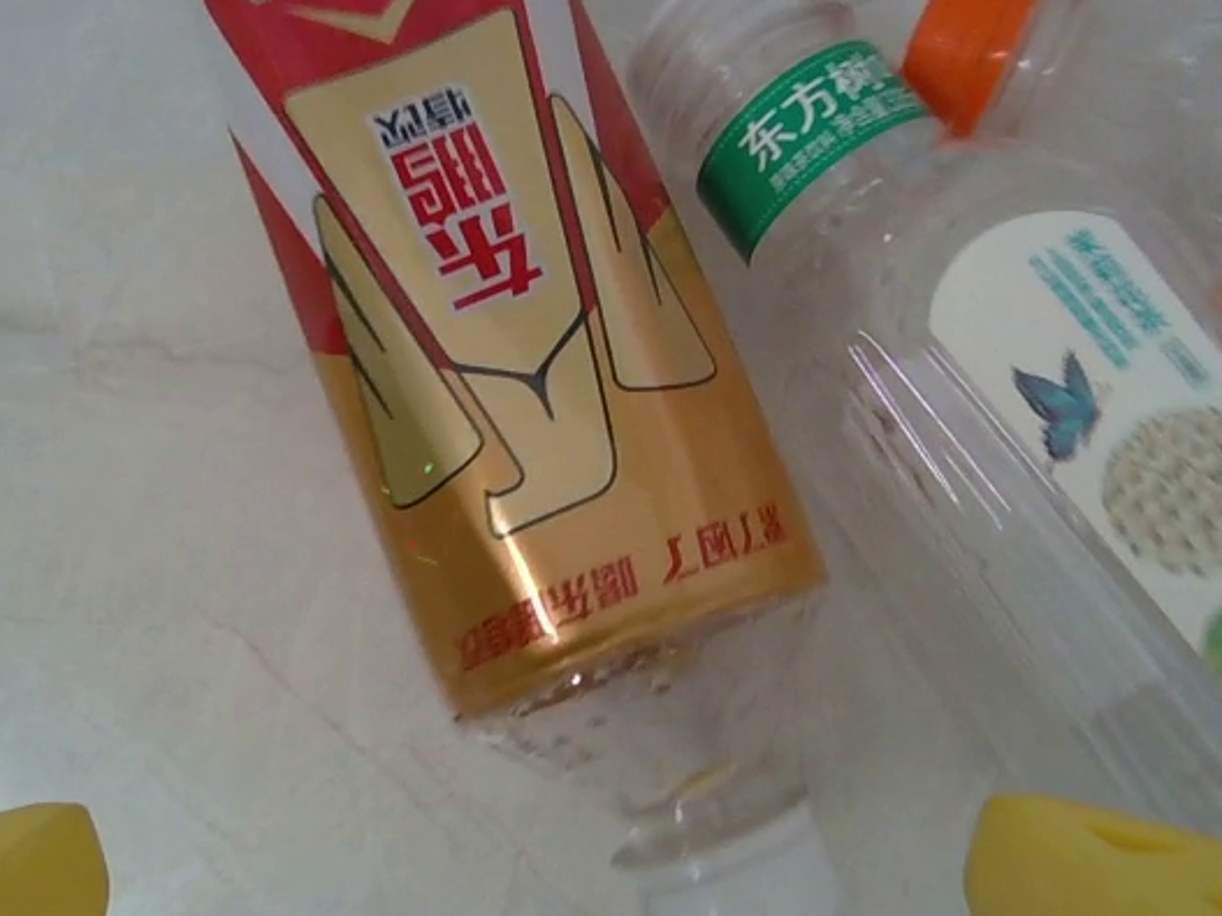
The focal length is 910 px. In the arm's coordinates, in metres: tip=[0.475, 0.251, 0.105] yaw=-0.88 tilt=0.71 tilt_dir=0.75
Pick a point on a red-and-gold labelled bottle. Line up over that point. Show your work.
Red-and-gold labelled bottle: pixel (506, 342)
Going straight down, the gripper lands at: (554, 796)
Offset right in the image ≈ -0.004 m
Offset up in the image ≈ 0.066 m
Image right, in the arm's axes = (cos(yaw), sin(yaw)) = (cos(-0.88), sin(-0.88)) = (0.637, -0.771)
Image up, in the arm's axes = (-sin(yaw), cos(yaw)) = (0.771, 0.637)
Move = offset right * image right + offset up * image up = -0.004 * (0.637, -0.771) + 0.066 * (0.771, 0.637) = (0.048, 0.045) m
New position = tip + move = (0.475, 0.251) + (0.048, 0.045) = (0.523, 0.296) m
Length of the move = sqrt(0.048^2 + 0.045^2) = 0.066 m
Lined up to begin with (within 0.02 m)? 0.066 >= 0.02, so no
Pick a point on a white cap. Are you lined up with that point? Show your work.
White cap: pixel (736, 893)
Going straight down, the gripper lands at: (554, 796)
Offset right in the image ≈ 0.027 m
Offset up in the image ≈ -0.010 m
Image right, in the arm's axes = (cos(yaw), sin(yaw)) = (cos(-0.88), sin(-0.88)) = (0.637, -0.771)
Image up, in the arm's axes = (-sin(yaw), cos(yaw)) = (0.771, 0.637)
Move = offset right * image right + offset up * image up = 0.027 * (0.637, -0.771) + (-0.010) * (0.771, 0.637) = (0.009, -0.027) m
New position = tip + move = (0.475, 0.251) + (0.009, -0.027) = (0.484, 0.224) m
Length of the move = sqrt(0.009^2 + (-0.027)^2) = 0.028 m
Lined up (within 0.02 m)? 0.028 >= 0.02, so no
